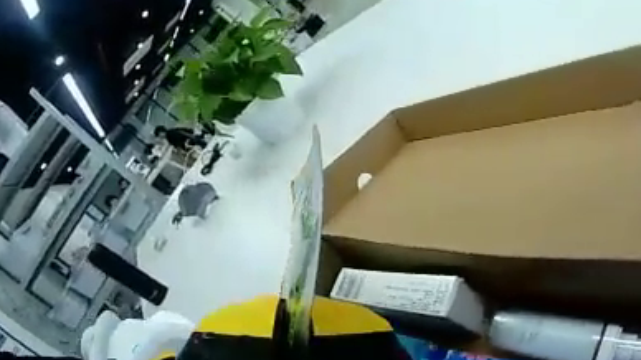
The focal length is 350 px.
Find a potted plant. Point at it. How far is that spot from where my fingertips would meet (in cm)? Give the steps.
Where the fingertips would meet: pixel (310, 282), depth ~ 12.8 cm
Potted plant: pixel (230, 76), depth ~ 78.5 cm
Forward = object depth - fingertip depth = 78.5 - 12.8 = 65.7 cm
Right of the fingertips ~ -12.8 cm
Down from the fingertips ~ -20.3 cm
Straight-line distance = sqrt(forward**2 + right**2 + down**2) = sqrt(65.7**2 + (-12.8)**2 + (-20.3)**2) = 69.9 cm
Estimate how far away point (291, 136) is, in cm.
85.8
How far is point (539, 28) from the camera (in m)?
0.34
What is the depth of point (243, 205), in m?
0.79
